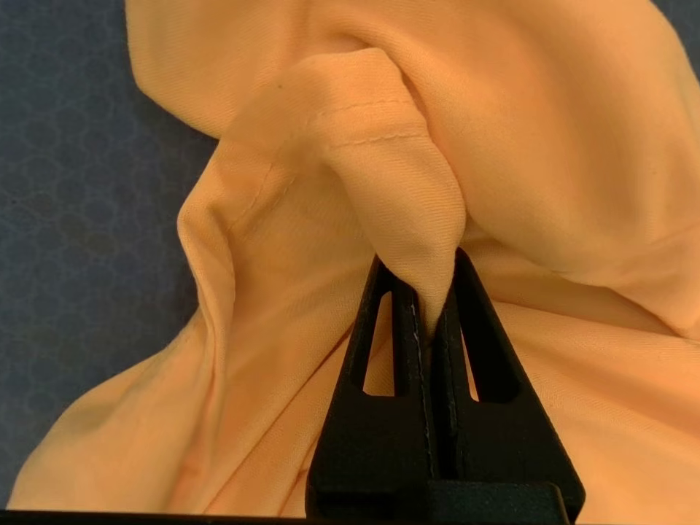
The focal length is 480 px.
pixel column 33, row 325 range from camera (inches)	5.0
pixel column 202, row 434 depth (inches)	4.9
pixel column 538, row 323 range from camera (inches)	5.0
d(pixel column 117, row 394, pixel column 269, row 119) (inches)	3.3
pixel column 632, row 452 z-depth (inches)	5.1
pixel column 84, row 349 observed depth (inches)	5.0
pixel column 269, row 119 camera depth (inches)	4.4
estimated depth of pixel column 117, row 394 (inches)	5.1
